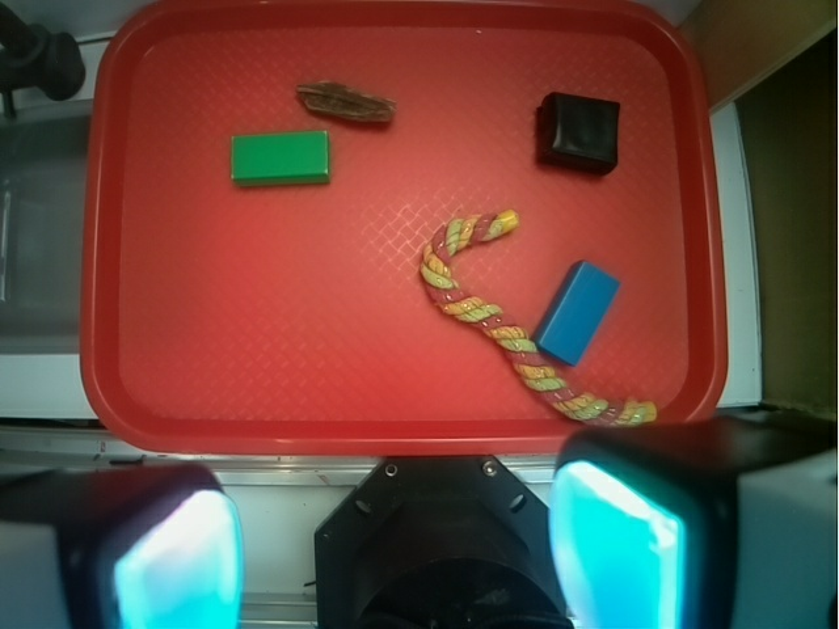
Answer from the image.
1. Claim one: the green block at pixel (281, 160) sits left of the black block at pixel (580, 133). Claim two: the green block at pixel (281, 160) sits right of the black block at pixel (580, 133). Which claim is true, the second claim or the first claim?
the first claim
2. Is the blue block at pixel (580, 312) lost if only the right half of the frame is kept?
no
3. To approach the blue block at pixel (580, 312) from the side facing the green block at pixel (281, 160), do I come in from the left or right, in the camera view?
left
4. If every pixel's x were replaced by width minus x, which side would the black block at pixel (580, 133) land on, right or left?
left
